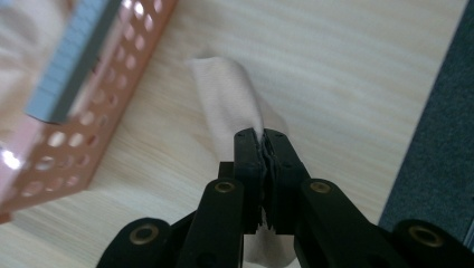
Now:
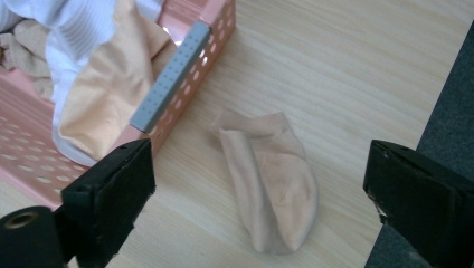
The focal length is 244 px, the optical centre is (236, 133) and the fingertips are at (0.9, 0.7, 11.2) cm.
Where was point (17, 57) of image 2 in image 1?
out of view
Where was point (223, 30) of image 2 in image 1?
out of view
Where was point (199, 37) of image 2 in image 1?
out of view
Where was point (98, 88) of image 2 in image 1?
[15, 71]
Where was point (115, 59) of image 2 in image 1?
[18, 28]
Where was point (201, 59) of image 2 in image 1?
[143, 19]
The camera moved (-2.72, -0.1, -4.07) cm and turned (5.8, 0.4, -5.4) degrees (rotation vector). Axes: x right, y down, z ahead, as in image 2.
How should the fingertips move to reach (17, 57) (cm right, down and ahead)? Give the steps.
In image 1: out of view, so can't triangulate
Estimated depth ~ 22.9 cm
Right of the camera ~ -20.8 cm
Down from the camera ~ -7.2 cm
Offset = (right, down, depth) - fingertips = (-20.8, -7.2, 22.9) - (0.9, 0.7, 11.2) = (-21.7, -7.9, 11.7) cm
Is that point where the fingertips would close? no
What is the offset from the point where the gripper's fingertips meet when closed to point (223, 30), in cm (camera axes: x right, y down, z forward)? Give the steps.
In image 1: out of view, so can't triangulate
Estimated depth ~ 21.8 cm
Right of the camera = (x - centre x) * depth / focal length = (223 - 236) * 21.8 / 244 = -1.2 cm
Down from the camera = (y - centre y) * depth / focal length = (30 - 133) * 21.8 / 244 = -9.2 cm
Offset = (right, down, depth) - fingertips = (-1.2, -9.2, 21.8) - (0.9, 0.7, 11.2) = (-2.1, -9.9, 10.6) cm
Is that point where the fingertips would close? no
